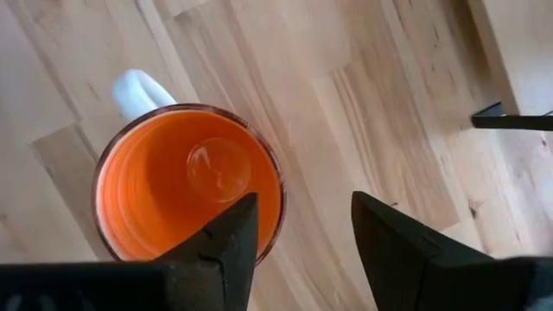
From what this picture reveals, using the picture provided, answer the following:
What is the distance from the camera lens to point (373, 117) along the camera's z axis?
23.7 cm

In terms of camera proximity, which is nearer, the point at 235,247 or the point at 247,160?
the point at 235,247

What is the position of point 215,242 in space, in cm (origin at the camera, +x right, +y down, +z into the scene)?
(-1.5, 2.0, 6.6)

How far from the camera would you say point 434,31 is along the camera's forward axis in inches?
9.17

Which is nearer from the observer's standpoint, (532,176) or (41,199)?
(41,199)

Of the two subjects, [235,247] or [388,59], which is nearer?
[235,247]

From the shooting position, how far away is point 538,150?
0.829 ft

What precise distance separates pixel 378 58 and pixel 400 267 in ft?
0.660

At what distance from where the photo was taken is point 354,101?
234mm

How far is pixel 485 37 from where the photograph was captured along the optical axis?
199mm

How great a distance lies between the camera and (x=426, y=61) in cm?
23.5

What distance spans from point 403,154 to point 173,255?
22.5 cm

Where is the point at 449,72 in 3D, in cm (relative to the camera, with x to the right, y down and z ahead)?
(14.5, -7.2, 23.8)

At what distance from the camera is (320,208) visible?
0.791 ft

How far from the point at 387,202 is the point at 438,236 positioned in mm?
185

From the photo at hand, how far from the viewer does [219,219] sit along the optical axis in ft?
0.262

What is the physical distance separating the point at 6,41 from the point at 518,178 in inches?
17.24

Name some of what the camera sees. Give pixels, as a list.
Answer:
- orange mug (187, 187)
